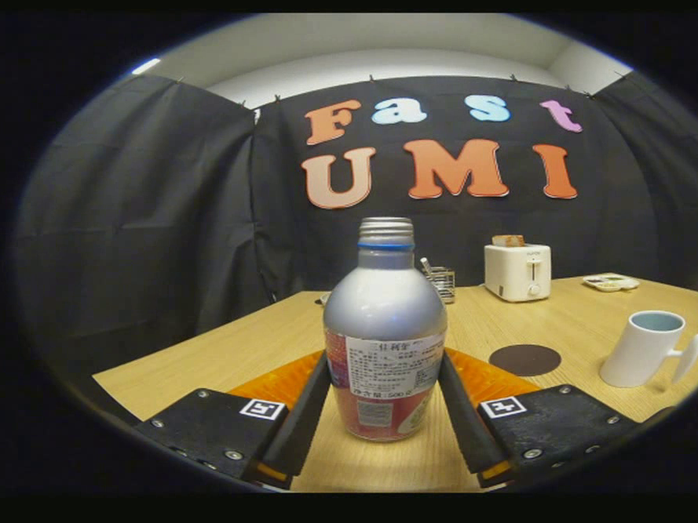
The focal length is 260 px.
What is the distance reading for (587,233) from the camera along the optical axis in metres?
0.66

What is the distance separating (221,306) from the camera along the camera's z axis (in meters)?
0.94

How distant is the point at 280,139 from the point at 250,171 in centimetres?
22.5

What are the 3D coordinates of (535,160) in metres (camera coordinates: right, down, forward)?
(0.687, -0.448, 0.707)

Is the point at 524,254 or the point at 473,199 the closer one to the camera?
the point at 524,254

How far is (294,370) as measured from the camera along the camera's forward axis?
0.12 metres

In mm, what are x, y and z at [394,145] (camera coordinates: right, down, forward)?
(168, -526, 905)

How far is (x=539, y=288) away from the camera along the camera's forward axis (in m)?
0.46

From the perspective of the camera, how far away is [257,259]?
3.643 ft

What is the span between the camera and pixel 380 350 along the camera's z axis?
10.5cm

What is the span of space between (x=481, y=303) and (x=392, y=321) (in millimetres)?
534

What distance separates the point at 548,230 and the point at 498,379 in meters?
0.94

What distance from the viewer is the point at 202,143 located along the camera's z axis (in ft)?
2.80

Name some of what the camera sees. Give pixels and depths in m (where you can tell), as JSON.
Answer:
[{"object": "little flat tray", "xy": [610, 282]}, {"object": "white toaster", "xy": [517, 271], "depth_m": 0.475}, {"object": "white cup", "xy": [644, 348]}, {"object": "small wire rack", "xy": [443, 281]}, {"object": "round dark coaster", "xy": [524, 359]}, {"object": "bottle", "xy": [385, 339], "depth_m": 0.104}]

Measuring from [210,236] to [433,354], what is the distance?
104.6 centimetres

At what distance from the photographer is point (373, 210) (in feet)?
3.21

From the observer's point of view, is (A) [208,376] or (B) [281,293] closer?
(A) [208,376]

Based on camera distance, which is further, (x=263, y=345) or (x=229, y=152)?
(x=229, y=152)
